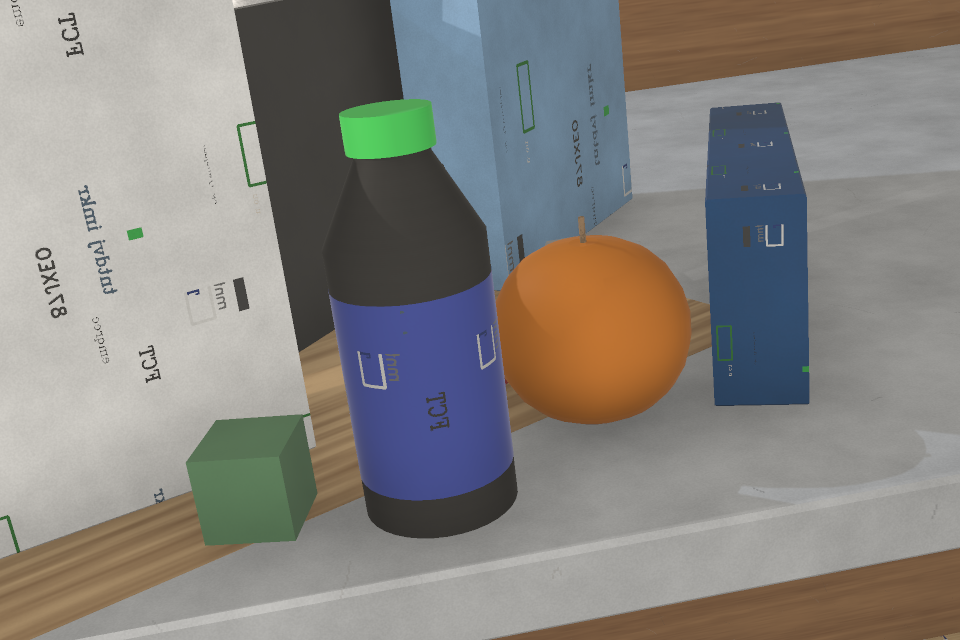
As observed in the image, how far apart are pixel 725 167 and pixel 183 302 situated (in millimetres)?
227

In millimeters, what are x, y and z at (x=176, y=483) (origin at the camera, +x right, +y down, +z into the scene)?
(-117, 63, 423)

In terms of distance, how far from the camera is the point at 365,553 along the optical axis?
37.1 centimetres

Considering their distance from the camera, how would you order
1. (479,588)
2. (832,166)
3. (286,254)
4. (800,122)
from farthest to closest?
(800,122)
(832,166)
(286,254)
(479,588)

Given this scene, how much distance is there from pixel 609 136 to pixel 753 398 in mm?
320

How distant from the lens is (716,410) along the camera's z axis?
1.447ft

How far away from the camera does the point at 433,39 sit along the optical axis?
1.883ft

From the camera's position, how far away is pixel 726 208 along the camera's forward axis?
414 millimetres

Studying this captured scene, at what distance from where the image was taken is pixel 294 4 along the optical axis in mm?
537

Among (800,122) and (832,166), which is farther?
(800,122)

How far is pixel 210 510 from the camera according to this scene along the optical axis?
0.38 meters

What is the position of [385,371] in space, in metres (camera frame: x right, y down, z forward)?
(-0.031, 0.017, 0.355)

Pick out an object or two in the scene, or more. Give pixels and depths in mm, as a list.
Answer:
- box (756, 259): 419 mm
- cube (253, 480): 376 mm

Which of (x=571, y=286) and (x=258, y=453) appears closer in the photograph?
(x=258, y=453)

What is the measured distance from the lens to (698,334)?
51.8 cm

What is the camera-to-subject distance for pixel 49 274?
38.0cm

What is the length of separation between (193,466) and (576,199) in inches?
14.35

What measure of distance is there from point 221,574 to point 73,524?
74 mm
